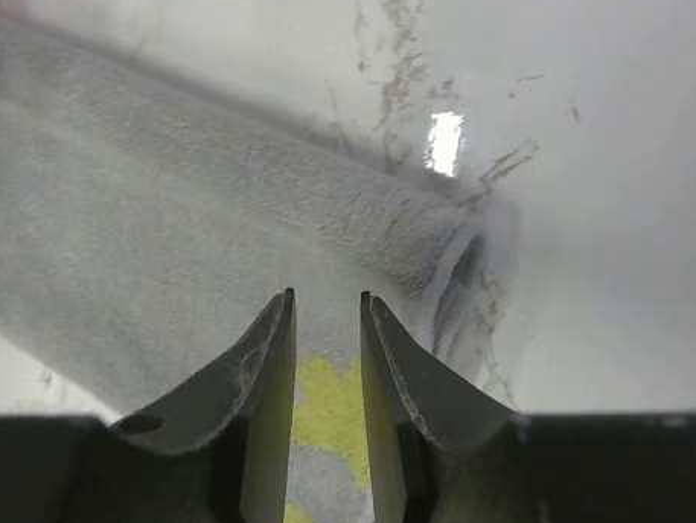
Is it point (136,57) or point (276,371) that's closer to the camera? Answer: Point (276,371).
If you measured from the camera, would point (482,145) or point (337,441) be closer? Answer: Point (482,145).
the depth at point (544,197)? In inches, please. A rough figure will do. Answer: Around 6 in.
